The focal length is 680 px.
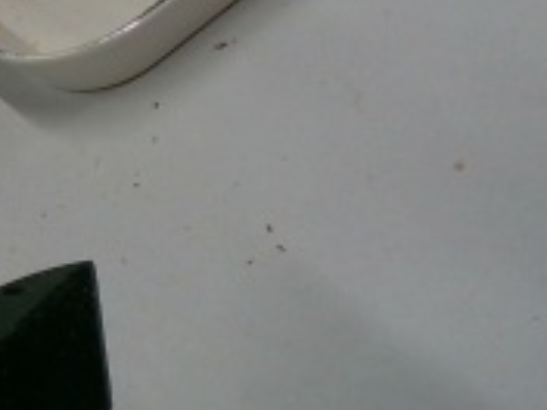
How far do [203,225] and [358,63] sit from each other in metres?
0.06

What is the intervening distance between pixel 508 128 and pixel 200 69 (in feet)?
0.28

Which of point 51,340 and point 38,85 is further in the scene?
point 38,85

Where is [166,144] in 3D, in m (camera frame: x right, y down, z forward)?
(-0.026, -0.015, 0.176)

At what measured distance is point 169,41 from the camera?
0.621 ft

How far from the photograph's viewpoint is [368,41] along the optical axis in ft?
0.58

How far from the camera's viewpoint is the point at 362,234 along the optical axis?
143 mm

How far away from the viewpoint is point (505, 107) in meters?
0.15

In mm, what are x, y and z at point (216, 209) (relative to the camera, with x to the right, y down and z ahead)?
(-13, 1, 158)

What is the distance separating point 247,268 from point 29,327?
0.231ft

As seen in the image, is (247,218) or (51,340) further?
(247,218)

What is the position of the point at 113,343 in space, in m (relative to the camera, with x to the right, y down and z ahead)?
(-0.033, 0.029, 0.145)

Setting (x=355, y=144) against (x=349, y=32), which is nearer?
(x=355, y=144)

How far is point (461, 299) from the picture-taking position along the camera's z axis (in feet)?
0.42

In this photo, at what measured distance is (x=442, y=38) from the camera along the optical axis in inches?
6.77

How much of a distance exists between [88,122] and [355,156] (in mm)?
75

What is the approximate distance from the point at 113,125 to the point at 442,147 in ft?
0.28

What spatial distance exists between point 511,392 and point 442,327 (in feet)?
0.06

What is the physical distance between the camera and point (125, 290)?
0.498ft

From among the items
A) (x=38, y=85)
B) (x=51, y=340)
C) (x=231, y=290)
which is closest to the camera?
(x=51, y=340)

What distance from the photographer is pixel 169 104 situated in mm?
184

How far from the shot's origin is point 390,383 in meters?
0.12

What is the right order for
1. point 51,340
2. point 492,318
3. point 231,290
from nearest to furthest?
point 51,340, point 492,318, point 231,290
